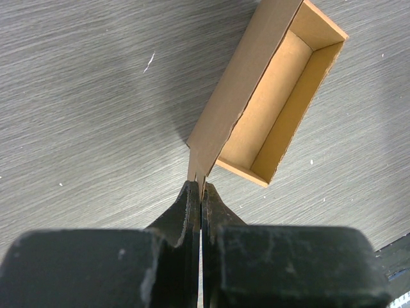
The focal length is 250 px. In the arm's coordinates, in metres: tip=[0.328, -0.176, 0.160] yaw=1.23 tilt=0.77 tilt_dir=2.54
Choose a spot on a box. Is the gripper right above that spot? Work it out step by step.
Box: at (275, 109)
Where the gripper would land: (170, 154)
Offset right in the image ≈ 0.126 m
Offset up in the image ≈ 0.051 m
Image right, in the arm's axes = (cos(yaw), sin(yaw)) = (cos(1.23), sin(1.23)) = (0.334, 0.942)
Image up, in the arm's axes = (-sin(yaw), cos(yaw)) = (-0.942, 0.334)
Move = offset right × image right + offset up × image up = 0.126 × (0.334, 0.942) + 0.051 × (-0.942, 0.334) = (-0.006, 0.136) m
Target = tip + move = (0.328, -0.176) + (-0.006, 0.136) = (0.322, -0.040) m
Distance to move = √((-0.006)² + 0.136²) = 0.136 m
Lined up (within 0.02 m)? 0.136 ≥ 0.02, so no
